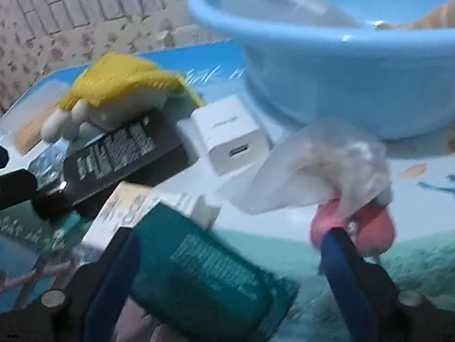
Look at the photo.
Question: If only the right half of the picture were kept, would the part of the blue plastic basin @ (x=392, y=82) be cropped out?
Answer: no

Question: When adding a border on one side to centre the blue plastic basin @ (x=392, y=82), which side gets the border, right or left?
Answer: right

